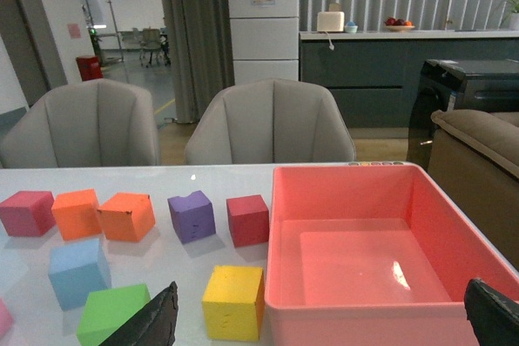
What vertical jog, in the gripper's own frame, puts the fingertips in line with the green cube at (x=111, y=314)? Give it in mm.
The gripper's vertical error to the green cube at (x=111, y=314), expressed in its own frame, is 200 mm down.
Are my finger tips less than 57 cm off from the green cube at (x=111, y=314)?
Yes
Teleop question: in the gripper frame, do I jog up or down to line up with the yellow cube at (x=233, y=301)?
To aim directly at the yellow cube at (x=233, y=301), the end effector must shift, in its own frame, down.
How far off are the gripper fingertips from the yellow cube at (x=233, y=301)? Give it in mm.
Close to 286 mm.
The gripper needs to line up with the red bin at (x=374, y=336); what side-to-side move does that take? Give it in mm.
Roughly 82 mm to the right for the red bin at (x=374, y=336).
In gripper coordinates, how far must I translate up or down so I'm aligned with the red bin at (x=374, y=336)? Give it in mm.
The TCP, moving up or down in the tool frame to center on the red bin at (x=374, y=336), needs to go 196 mm down.
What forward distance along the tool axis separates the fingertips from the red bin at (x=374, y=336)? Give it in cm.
Looks like 15.0 cm.
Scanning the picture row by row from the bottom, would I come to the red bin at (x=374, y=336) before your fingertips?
Yes.
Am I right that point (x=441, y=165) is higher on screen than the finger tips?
Yes.
